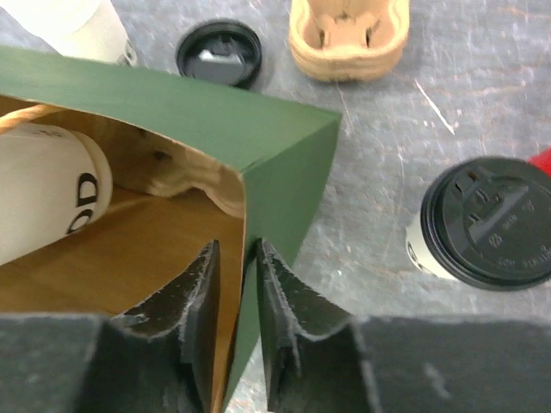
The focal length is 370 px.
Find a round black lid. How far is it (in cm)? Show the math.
Position in the image: (498, 215)
Edges: (498, 157), (498, 289)
Span in the image = 289 - 157 = 132 px
Physical span ≈ 8.4 cm
Depth = focal length * physical span / span in the image = 370 * 8.4 / 132 = 23.5 cm
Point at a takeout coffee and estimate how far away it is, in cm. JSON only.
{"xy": [3, 200], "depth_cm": 15.4}
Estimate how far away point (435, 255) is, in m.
0.245
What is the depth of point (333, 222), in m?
0.366
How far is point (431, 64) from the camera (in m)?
0.389
